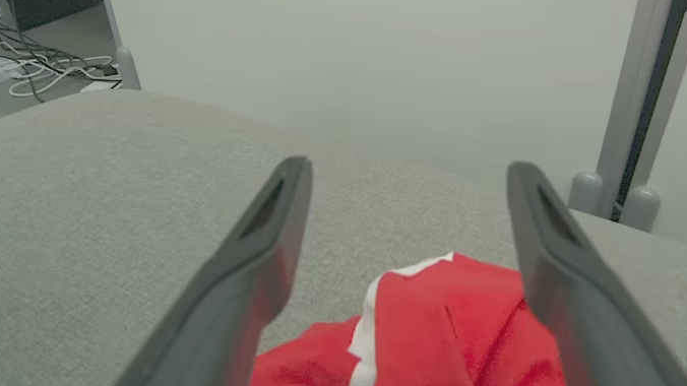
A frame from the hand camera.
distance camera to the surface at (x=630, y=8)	48.6 cm.
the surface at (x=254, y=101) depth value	92.9 cm.
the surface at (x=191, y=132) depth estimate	51.1 cm.
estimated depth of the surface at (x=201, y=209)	38.8 cm.
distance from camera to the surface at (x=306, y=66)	81.1 cm.
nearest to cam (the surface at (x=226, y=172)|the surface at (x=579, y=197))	The surface at (x=226, y=172).
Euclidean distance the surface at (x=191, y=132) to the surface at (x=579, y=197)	48.2 cm.
